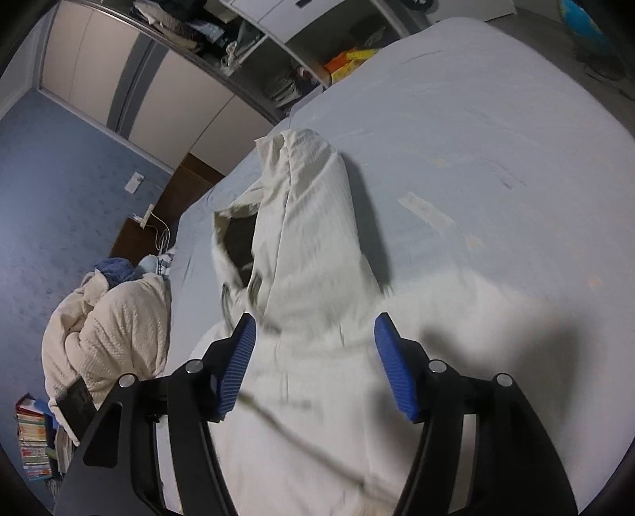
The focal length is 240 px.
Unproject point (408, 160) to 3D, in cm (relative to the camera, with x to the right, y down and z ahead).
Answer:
(12.1, -12.7, 28.4)

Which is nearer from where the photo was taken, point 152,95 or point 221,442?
point 221,442

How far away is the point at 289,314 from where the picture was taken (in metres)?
0.229

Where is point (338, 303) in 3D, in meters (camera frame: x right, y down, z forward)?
(0.020, 0.040, 0.212)

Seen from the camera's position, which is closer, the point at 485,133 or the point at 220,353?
the point at 220,353

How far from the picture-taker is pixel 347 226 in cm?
23.0

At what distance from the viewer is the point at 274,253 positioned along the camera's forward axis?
0.232m

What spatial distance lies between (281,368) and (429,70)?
541mm

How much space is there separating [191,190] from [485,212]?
3.989 ft

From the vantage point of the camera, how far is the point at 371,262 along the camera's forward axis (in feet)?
0.865

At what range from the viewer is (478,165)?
210 mm

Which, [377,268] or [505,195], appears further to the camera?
[377,268]

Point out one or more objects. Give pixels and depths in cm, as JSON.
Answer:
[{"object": "jacket", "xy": [309, 380], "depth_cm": 21.8}, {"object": "cream knitted blanket", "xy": [111, 316], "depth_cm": 59.2}]

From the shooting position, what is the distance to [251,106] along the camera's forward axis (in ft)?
3.762

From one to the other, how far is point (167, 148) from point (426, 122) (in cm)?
174.9

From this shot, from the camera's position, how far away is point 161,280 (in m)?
0.940

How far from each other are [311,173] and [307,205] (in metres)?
0.048

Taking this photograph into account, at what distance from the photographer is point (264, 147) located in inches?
11.32
